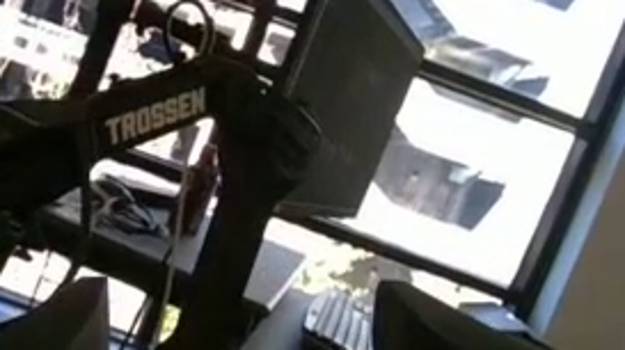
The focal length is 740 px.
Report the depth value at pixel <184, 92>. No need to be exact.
0.56 m
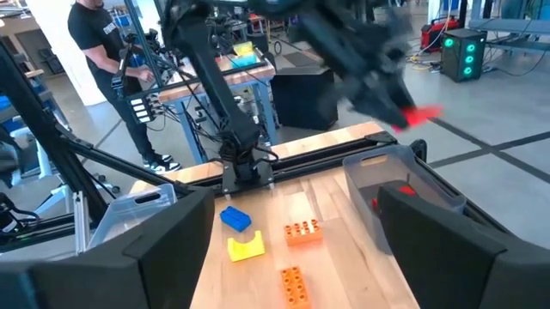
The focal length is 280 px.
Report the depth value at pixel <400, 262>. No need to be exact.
0.09 m
